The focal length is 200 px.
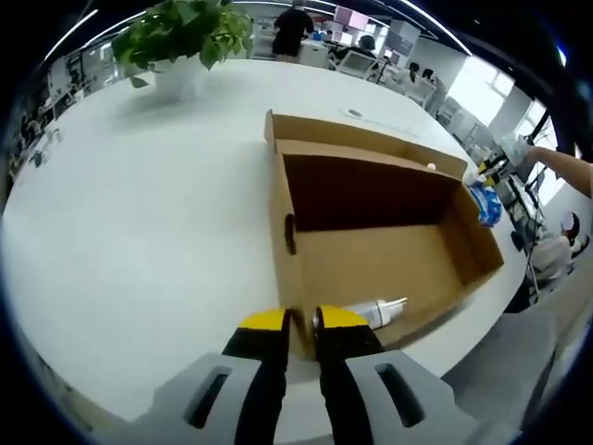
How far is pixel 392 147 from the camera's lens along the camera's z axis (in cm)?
35.0

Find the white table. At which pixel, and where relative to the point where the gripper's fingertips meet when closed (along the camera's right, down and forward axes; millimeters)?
(139,232), offset (-194, -37, 48)

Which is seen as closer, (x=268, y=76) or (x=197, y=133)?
(x=197, y=133)

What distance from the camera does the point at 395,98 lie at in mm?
778

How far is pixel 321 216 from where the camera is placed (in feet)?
0.75

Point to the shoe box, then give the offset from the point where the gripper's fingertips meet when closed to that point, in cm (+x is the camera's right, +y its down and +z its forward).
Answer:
[371,250], offset (8.5, -1.4, 10.5)

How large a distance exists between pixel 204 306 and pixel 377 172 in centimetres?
21.9

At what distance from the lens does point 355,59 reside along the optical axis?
1780 mm

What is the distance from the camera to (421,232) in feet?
0.89

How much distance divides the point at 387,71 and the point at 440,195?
4.09 meters

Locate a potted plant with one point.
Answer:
(181, 37)

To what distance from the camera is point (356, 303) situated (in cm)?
18.7

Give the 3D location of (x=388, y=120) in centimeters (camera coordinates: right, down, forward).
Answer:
(26.8, -31.4, 51.9)

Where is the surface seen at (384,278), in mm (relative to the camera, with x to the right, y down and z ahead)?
(95, 68, 211)

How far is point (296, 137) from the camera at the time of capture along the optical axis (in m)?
0.30

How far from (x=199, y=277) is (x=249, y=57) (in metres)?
3.11

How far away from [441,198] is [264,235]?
27.5 centimetres

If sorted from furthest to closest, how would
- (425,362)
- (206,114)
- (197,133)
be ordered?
1. (206,114)
2. (197,133)
3. (425,362)

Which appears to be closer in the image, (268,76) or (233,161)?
(233,161)

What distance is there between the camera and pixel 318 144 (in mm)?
304
